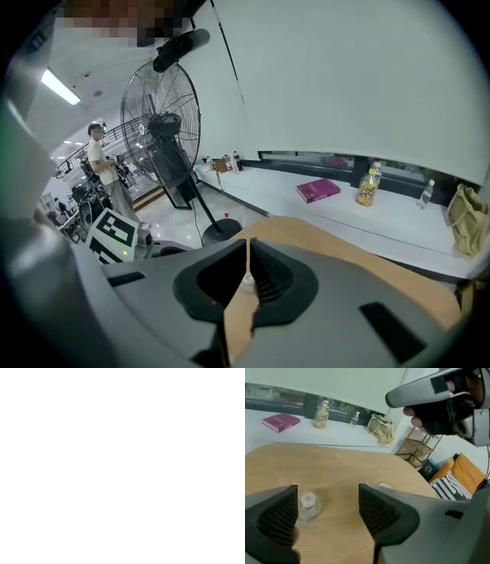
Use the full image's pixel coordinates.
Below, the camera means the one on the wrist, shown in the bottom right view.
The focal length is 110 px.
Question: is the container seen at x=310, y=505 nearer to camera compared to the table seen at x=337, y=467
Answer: Yes

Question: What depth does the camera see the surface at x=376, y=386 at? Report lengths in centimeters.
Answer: Its depth is about 89.7 cm.

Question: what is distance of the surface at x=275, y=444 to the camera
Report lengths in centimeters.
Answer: That's 33.2 cm.

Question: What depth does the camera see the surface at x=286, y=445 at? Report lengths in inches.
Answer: It's about 14.4 in away.

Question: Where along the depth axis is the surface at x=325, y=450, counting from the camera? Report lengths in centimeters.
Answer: The camera is 48.9 cm from the surface at x=325, y=450.

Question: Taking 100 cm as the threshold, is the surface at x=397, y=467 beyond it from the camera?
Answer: No

